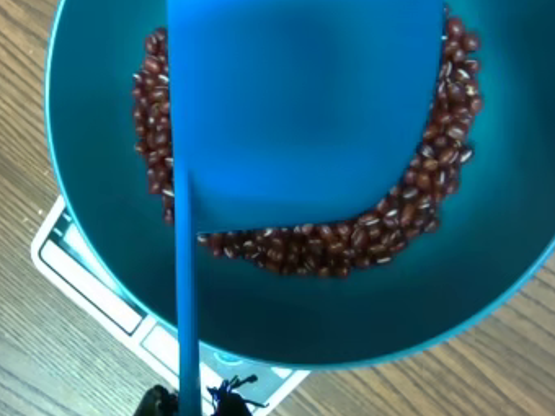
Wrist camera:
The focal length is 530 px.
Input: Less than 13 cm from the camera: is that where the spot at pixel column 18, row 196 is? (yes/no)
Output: No
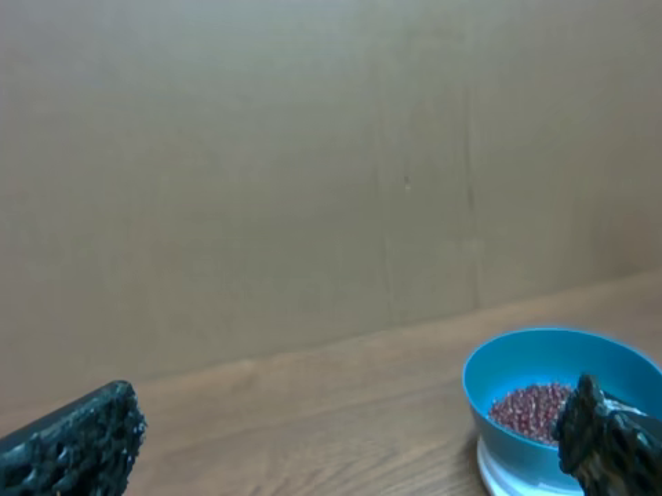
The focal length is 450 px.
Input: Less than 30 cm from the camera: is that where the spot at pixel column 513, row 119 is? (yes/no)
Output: No
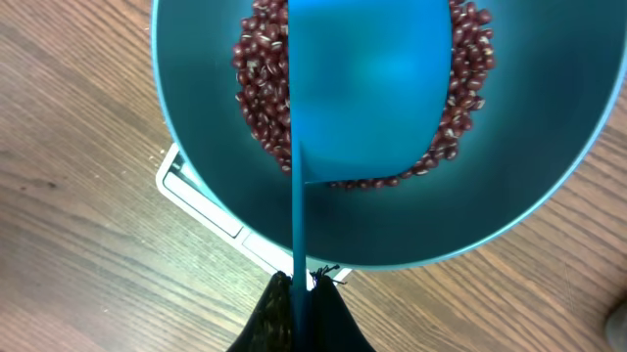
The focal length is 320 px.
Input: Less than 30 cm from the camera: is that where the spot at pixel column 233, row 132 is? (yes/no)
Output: Yes
